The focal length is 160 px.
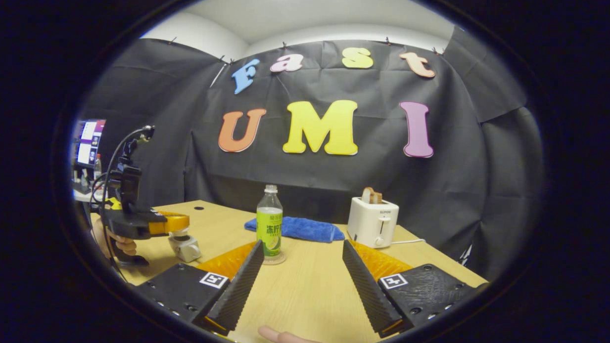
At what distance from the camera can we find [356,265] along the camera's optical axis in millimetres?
96

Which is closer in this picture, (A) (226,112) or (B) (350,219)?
(B) (350,219)

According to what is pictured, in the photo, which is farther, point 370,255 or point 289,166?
point 289,166

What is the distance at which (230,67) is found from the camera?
108.9 centimetres

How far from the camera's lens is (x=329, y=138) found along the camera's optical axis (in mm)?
714

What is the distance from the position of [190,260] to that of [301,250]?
1.023ft

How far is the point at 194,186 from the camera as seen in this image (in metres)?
0.957

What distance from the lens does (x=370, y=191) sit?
51.2 cm

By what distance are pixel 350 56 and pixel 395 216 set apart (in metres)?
1.083

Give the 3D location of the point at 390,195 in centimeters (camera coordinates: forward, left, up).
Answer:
(60.8, -36.5, -11.9)

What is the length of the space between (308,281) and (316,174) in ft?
1.692

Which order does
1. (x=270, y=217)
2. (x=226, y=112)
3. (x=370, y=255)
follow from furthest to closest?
1. (x=226, y=112)
2. (x=270, y=217)
3. (x=370, y=255)

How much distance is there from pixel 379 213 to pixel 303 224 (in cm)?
30.9

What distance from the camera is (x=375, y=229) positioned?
405mm

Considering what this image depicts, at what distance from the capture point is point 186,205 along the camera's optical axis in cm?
71.1

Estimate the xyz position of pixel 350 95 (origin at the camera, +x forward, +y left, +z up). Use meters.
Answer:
(0.714, -0.234, 0.450)

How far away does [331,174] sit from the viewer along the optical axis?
68.9cm

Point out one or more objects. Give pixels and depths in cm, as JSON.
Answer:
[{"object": "blue towel", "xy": [295, 228], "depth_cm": 54.0}, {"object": "white toaster", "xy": [373, 222], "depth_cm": 40.9}, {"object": "small white teapot", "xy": [186, 248], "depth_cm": 23.2}, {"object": "bottle", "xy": [269, 228], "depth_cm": 33.5}]
